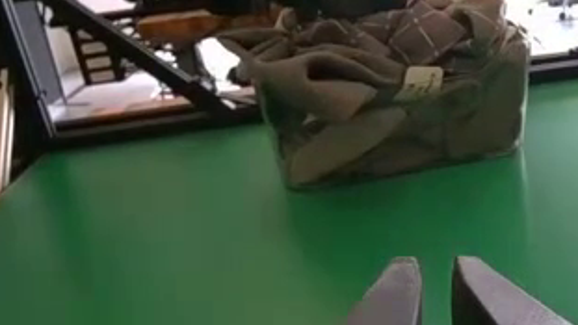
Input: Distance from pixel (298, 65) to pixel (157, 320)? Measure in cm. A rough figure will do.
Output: About 23 centimeters apart.
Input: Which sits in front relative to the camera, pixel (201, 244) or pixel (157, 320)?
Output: It looks like pixel (157, 320) is nearer.
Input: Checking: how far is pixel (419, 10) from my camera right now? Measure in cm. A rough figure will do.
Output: 54 centimeters or so.
